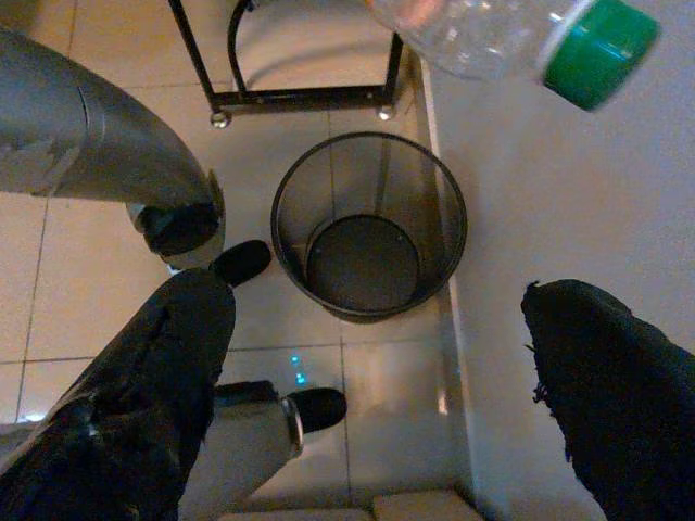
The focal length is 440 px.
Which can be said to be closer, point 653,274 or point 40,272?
point 653,274

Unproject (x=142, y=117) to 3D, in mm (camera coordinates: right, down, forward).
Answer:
(-163, -110, 348)

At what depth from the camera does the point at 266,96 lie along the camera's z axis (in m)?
0.85

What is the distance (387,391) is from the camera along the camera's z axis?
73.1 centimetres

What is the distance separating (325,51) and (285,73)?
90 millimetres

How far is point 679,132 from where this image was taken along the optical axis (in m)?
0.24

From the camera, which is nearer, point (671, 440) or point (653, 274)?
point (671, 440)

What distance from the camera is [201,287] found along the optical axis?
0.291ft

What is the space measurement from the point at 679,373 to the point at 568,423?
2.7 cm

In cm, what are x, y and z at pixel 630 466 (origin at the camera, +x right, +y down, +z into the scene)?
(4.4, 3.3, 6.9)

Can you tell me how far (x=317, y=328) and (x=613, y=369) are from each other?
28.22 inches

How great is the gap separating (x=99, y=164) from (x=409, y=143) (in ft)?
1.44

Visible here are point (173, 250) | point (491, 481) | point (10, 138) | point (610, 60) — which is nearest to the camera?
point (610, 60)

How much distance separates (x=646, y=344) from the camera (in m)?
0.07

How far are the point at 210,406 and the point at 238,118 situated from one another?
2.865 feet

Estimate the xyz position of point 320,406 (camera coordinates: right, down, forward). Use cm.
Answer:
(-4.2, 23.3, 67.8)

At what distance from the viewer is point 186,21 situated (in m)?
0.67

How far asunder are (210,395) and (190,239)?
428mm

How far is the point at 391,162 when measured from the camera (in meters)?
0.69

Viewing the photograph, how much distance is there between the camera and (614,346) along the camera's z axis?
73 millimetres

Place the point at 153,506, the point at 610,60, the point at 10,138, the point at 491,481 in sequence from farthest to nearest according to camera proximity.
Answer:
the point at 491,481 → the point at 10,138 → the point at 610,60 → the point at 153,506

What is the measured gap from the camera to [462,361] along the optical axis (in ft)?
2.28

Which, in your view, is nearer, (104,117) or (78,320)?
(104,117)
